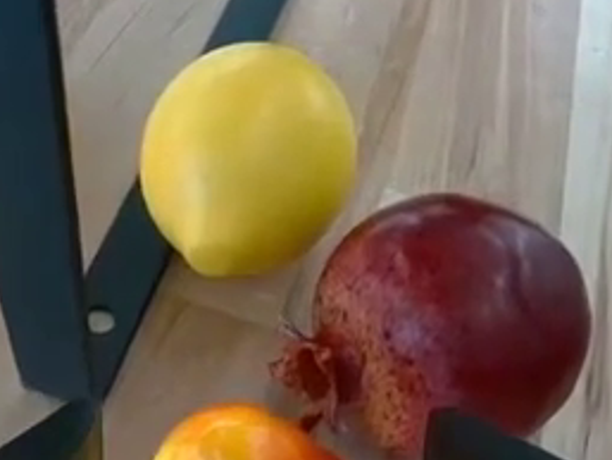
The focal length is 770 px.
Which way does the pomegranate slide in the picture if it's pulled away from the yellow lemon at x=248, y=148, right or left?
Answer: right
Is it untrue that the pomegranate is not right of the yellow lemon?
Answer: yes
